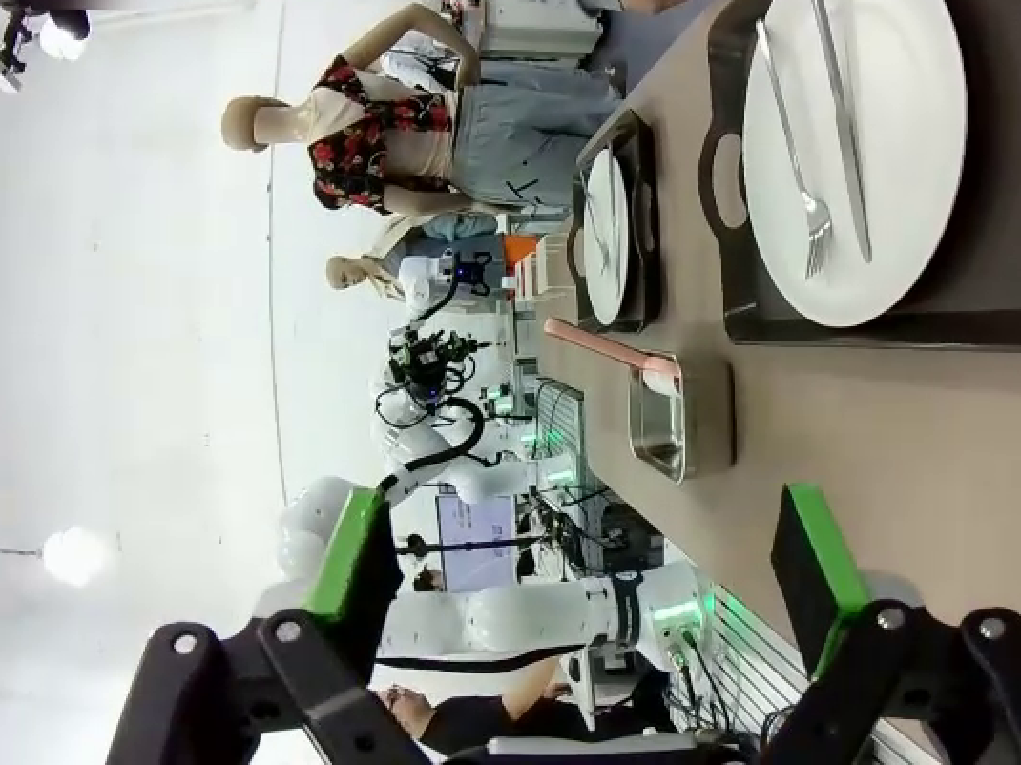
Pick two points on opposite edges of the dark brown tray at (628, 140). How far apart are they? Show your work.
Physical size ≈ 28.5 cm
Opposite edges: (606, 133), (618, 330)
Size in the image = sqrt((618 - 606)^2 + (330 - 133)^2) = 197 px
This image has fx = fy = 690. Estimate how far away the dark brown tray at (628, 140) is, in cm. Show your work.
Distance = focal length * physical size / size in the image = 690 * 28.5 / 197 = 99.8 cm
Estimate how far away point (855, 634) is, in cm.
8.8
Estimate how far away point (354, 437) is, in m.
4.714
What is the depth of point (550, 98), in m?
1.906
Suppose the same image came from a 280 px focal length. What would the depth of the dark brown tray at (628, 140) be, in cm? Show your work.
Distance = focal length * physical size / size in the image = 280 * 28.5 / 197 = 40.5 cm
